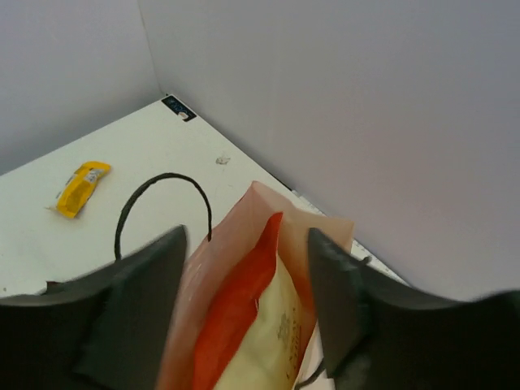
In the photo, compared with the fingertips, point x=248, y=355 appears lower.
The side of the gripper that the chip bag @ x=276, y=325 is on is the right.
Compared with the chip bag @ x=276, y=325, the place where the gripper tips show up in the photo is higher.
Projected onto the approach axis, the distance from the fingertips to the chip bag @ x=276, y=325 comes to 0.7 centimeters.
